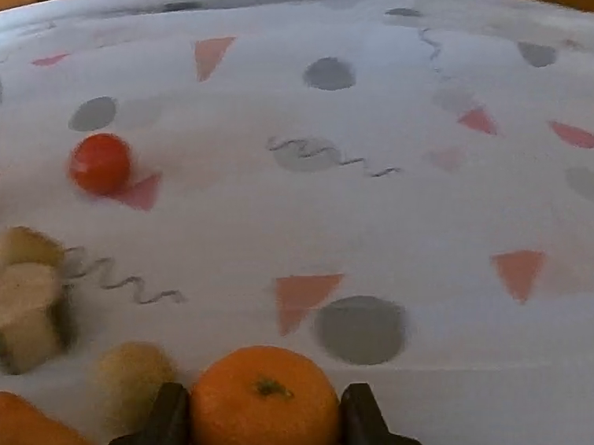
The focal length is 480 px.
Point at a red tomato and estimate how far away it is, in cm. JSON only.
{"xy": [101, 159], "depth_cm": 20.4}
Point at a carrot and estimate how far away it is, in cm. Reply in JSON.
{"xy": [14, 432], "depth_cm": 11.9}
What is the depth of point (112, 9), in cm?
37.6
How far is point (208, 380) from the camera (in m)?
0.111
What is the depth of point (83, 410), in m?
0.140
